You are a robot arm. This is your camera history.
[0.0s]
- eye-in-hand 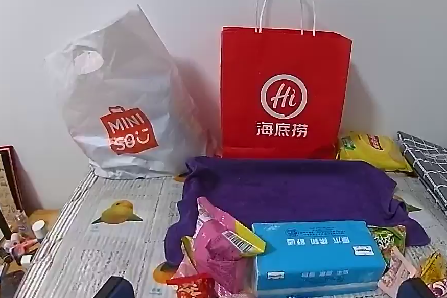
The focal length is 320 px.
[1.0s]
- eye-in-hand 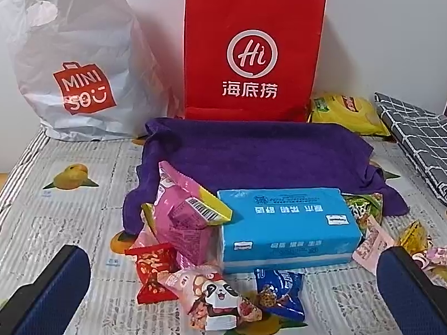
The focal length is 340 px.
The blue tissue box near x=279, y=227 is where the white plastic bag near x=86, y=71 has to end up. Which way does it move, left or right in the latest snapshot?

right

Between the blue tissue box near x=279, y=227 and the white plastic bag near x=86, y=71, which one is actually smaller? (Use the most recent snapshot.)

the blue tissue box

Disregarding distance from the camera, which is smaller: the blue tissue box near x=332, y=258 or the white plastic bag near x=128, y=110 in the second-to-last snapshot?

the blue tissue box

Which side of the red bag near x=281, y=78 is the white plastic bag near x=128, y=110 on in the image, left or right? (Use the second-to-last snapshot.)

left

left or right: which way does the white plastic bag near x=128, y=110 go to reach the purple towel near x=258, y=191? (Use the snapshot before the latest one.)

right

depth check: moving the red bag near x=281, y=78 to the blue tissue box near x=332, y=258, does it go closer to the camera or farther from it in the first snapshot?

closer

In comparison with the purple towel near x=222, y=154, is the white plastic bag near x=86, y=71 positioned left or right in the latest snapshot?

left

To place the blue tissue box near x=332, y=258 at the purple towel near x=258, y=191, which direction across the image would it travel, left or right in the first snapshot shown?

left

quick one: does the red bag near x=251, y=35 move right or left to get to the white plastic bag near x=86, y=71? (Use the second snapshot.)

left

